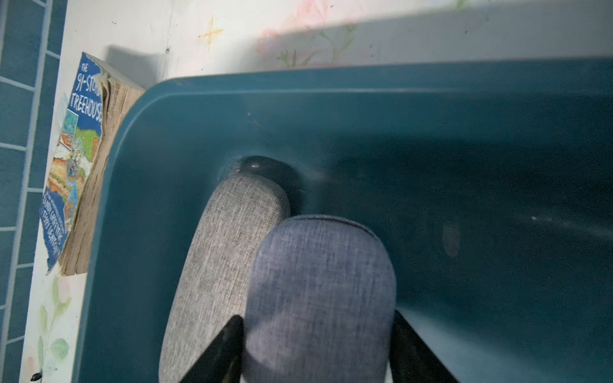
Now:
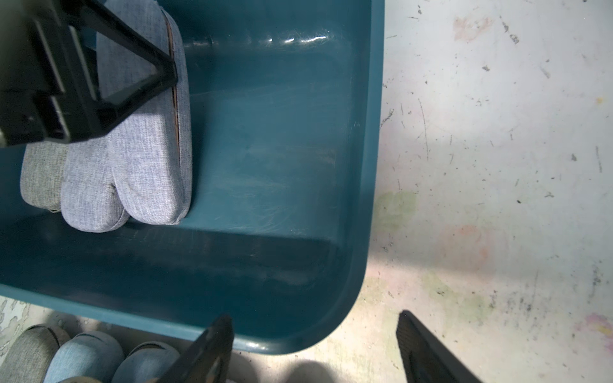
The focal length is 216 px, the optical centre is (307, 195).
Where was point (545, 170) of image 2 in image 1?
out of view
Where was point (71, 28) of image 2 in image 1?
moved
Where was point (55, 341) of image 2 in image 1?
out of view
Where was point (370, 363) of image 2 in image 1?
out of view
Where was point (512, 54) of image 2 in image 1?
out of view
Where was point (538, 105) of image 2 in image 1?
out of view
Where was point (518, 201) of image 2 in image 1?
out of view
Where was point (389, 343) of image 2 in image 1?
out of view
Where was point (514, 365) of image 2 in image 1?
out of view
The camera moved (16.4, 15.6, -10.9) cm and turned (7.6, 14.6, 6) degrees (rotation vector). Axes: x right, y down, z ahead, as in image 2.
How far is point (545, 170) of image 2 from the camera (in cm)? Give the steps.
In image 1: out of view, so can't triangulate
Depth by eye ≈ 16.2 cm
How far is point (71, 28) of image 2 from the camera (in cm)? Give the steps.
In image 1: it moved, so can't triangulate
Depth by eye ≈ 9.0 cm
